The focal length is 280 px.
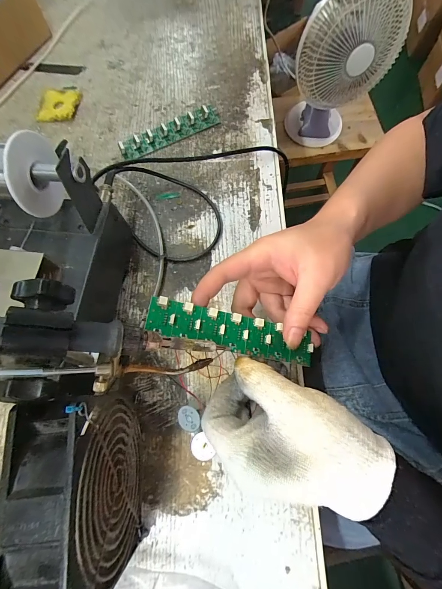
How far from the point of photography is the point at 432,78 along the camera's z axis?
3.993 ft

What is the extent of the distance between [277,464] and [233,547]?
0.136m

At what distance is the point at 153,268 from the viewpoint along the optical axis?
1.067 feet

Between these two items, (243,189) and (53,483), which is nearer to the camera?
(53,483)

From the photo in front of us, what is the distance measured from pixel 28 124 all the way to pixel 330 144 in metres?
0.675

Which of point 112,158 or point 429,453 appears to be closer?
point 429,453

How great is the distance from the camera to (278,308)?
0.856 ft

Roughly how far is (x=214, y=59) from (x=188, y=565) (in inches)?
23.74

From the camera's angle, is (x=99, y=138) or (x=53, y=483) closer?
(x=53, y=483)

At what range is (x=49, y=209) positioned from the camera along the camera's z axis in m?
0.248

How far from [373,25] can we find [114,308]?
0.668 meters

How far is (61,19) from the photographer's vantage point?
46.4 centimetres

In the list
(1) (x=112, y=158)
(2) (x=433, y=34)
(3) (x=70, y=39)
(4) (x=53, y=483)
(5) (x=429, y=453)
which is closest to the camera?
(4) (x=53, y=483)

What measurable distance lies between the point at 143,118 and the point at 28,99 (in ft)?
0.604

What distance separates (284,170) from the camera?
37.3cm

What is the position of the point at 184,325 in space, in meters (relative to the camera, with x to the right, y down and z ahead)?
(-0.028, 0.023, 0.217)

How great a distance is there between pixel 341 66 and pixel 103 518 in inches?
28.85

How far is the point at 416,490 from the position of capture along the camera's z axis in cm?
17.0

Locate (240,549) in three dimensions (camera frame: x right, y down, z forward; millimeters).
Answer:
(16, 215, 239)

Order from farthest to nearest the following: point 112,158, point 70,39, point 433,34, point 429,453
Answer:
1. point 433,34
2. point 70,39
3. point 112,158
4. point 429,453

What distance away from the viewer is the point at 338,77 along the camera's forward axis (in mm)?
549

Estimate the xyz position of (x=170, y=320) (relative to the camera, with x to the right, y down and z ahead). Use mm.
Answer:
(-38, 20, 212)

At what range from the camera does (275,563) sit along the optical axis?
0.233 meters
